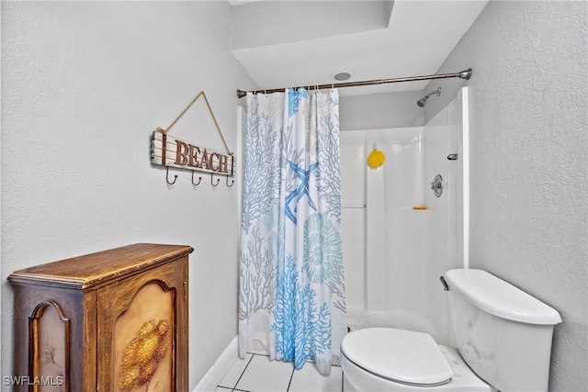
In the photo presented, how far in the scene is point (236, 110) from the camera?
1.80 metres

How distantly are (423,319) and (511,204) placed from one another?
4.46ft

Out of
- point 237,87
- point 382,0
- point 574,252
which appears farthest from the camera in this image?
point 237,87

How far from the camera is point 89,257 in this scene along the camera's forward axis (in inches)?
29.1

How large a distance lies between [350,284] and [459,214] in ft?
3.91

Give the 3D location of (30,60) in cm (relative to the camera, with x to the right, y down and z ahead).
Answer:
(-66, -34, 64)

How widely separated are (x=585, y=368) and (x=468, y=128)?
44.5 inches

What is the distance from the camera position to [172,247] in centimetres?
87

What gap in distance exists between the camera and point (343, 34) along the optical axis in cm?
155

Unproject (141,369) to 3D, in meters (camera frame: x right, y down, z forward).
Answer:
(-0.42, 0.48, 0.70)

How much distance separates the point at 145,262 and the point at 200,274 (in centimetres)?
76

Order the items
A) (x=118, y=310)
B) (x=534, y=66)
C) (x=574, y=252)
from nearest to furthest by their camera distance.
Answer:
(x=118, y=310), (x=574, y=252), (x=534, y=66)

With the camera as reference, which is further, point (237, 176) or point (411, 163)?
point (411, 163)

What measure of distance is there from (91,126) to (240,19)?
1353 mm

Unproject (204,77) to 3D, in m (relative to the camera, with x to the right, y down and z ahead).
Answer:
(-0.50, -0.66, 1.42)

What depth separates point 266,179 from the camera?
176 centimetres

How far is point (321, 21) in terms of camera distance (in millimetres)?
1573

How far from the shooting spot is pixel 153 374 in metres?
0.75

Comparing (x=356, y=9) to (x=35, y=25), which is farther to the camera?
(x=356, y=9)

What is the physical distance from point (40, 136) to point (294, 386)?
1666 millimetres

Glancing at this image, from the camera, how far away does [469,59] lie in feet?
4.81

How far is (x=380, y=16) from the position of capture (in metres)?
1.48

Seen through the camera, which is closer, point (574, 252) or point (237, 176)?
point (574, 252)
